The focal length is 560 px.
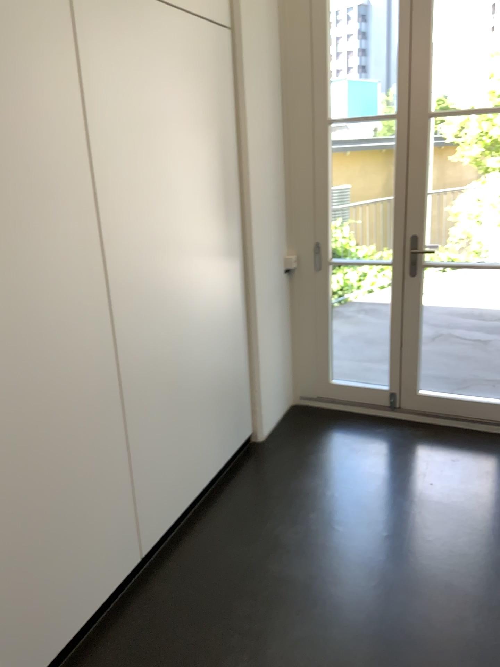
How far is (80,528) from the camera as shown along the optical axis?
188 centimetres

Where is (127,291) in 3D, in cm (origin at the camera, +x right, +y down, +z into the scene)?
(-44, -12, 203)

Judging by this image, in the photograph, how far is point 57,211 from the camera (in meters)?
1.67

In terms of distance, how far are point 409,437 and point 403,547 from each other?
977 mm

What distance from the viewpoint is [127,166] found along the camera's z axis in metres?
1.98

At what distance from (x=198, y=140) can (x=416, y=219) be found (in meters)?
1.33

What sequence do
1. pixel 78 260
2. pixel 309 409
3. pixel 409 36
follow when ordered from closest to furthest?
pixel 78 260 → pixel 409 36 → pixel 309 409

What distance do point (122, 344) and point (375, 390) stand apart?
1954mm

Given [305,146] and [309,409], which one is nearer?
[305,146]

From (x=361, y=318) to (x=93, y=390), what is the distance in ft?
6.43

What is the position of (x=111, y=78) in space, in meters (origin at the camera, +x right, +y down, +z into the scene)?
(-0.46, -0.82, 1.86)

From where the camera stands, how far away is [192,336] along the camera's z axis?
2.51 m

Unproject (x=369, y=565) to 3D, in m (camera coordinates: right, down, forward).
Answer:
(0.47, 0.94, 2.19)

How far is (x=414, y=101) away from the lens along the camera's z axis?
288 cm

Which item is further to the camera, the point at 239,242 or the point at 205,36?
the point at 239,242

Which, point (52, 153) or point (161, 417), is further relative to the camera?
point (161, 417)

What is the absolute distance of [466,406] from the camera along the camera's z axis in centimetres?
322

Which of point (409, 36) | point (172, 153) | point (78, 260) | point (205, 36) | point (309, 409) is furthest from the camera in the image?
point (309, 409)

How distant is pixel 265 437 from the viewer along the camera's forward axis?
10.8 feet

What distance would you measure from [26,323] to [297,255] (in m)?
2.04

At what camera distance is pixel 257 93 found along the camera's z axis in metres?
2.84

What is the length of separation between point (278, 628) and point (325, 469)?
1051 mm

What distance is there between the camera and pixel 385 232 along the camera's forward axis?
3121mm
